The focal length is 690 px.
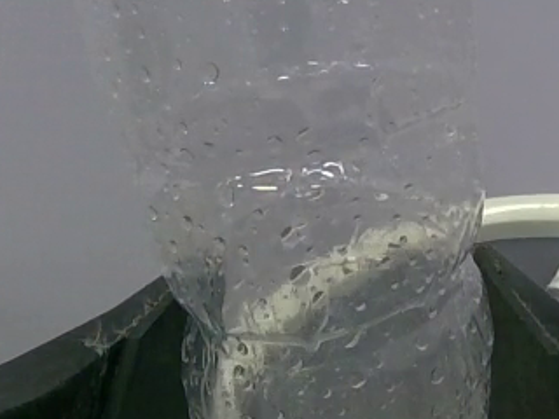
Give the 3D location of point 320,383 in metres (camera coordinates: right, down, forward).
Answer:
(0.007, 0.028, 0.113)

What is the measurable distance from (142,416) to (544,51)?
1.310 ft

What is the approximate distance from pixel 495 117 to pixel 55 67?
26.7 centimetres

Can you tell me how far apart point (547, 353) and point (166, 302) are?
0.202ft

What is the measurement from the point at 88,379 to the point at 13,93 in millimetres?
310

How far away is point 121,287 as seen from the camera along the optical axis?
43.2cm

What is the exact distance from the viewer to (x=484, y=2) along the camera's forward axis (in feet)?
1.318

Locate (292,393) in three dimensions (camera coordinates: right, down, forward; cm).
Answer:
(0.2, 3.0, 11.4)

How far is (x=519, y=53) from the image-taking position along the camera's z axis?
1.388 ft

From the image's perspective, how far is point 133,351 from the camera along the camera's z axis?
9.8cm

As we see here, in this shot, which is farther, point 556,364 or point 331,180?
point 331,180

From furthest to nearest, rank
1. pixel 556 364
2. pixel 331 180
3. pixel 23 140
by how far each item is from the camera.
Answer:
pixel 23 140 > pixel 331 180 > pixel 556 364

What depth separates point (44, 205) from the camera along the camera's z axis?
39.8 cm

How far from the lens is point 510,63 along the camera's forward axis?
42.5 centimetres

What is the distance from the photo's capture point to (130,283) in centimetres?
43.2

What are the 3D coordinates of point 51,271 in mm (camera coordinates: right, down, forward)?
(-129, 35, 417)

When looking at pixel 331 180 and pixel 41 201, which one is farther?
pixel 41 201

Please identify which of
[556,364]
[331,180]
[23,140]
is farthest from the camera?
[23,140]

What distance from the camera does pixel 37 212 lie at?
39.9 centimetres

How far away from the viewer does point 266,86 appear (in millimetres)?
102

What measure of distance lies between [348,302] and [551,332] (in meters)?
0.031

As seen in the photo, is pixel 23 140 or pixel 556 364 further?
pixel 23 140

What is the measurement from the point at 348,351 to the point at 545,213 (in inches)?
9.25
